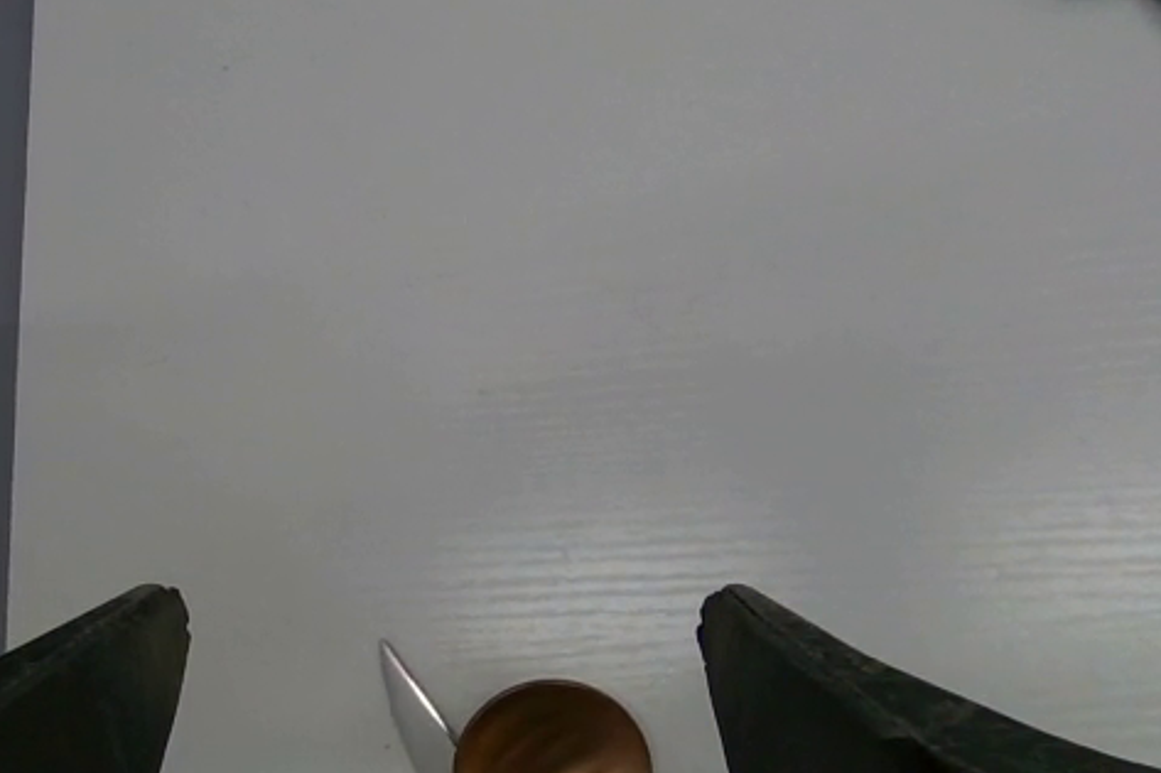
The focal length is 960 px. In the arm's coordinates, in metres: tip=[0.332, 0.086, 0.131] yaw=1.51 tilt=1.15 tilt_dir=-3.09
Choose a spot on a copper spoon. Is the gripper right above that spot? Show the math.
Copper spoon: pixel (553, 769)
Where the gripper would land: (558, 655)
Error right in the picture ≈ 0.001 m
Error up in the picture ≈ -0.029 m
Picture right, in the arm's axes = (cos(yaw), sin(yaw)) = (cos(1.51), sin(1.51)) = (0.061, 0.998)
Picture up, in the arm's axes = (-sin(yaw), cos(yaw)) = (-0.998, 0.061)
Move = error right × picture right + error up × picture up = 0.001 × (0.061, 0.998) + (-0.029) × (-0.998, 0.061) = (0.029, -0.001) m
New position = tip + move = (0.332, 0.086) + (0.029, -0.001) = (0.361, 0.085) m
Length of the move = √(0.029² + (-0.001)²) = 0.029 m
Lined up (within 0.02 m)? 0.029 ≥ 0.02, so no
